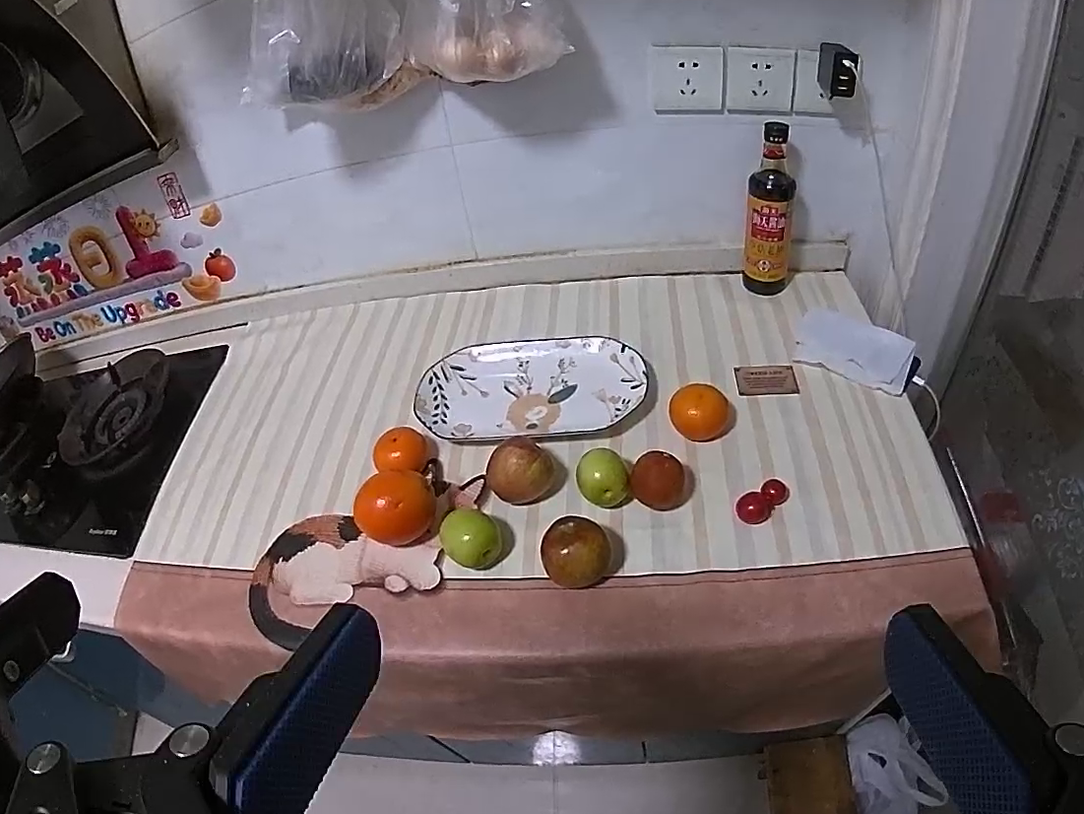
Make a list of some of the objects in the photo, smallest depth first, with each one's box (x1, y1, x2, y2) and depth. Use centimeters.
- reddish brown apple: [541, 516, 612, 588]; 52.7 cm
- green apple: [439, 508, 503, 570]; 55.0 cm
- orange fruit: [352, 470, 436, 546]; 55.9 cm
- reddish brown apple: [629, 450, 686, 510]; 58.7 cm
- reddish brown apple: [485, 438, 557, 506]; 58.8 cm
- green apple: [575, 447, 630, 509]; 58.9 cm
- red cherry tomato: [735, 491, 772, 525]; 58.9 cm
- orange fruit: [372, 426, 429, 472]; 62.6 cm
- orange fruit: [669, 382, 731, 441]; 64.5 cm
- soy sauce bottle: [742, 122, 797, 296]; 71.9 cm
- white cloth: [794, 308, 916, 395]; 72.4 cm
- white patterned plate: [414, 336, 650, 441]; 72.5 cm
- brown card: [734, 365, 799, 397]; 72.8 cm

